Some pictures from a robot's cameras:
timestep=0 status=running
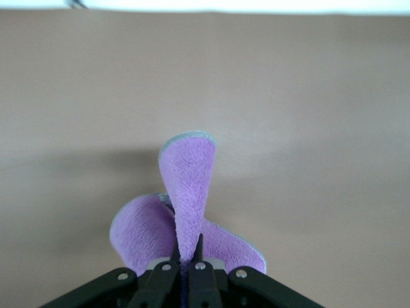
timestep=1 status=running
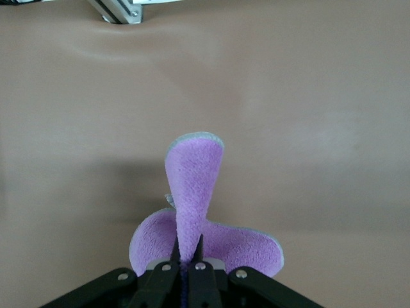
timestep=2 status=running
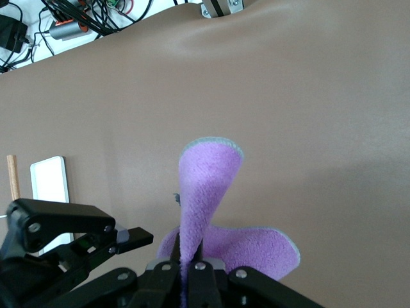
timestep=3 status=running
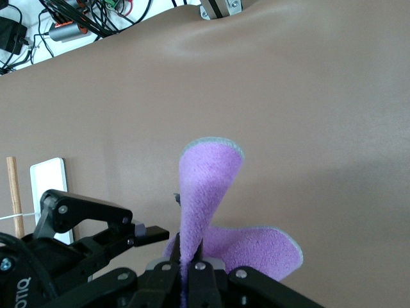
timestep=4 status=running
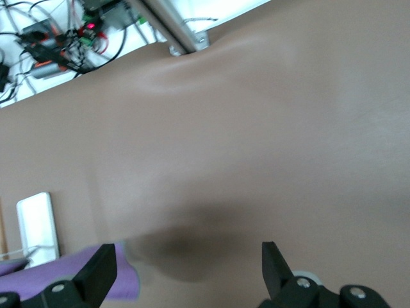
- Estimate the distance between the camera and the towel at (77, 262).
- 36.5 cm
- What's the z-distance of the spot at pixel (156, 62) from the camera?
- 51.8 cm
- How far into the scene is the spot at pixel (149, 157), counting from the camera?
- 51.6 cm
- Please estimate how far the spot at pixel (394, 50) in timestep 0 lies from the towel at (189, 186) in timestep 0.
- 41.8 cm
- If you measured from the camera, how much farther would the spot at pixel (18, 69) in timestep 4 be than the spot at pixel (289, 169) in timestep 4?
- 25.6 cm
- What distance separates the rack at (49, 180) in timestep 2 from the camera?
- 59.1 cm
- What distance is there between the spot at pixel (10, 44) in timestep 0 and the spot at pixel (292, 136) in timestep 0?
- 41.6 cm
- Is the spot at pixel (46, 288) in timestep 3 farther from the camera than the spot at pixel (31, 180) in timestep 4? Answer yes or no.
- no
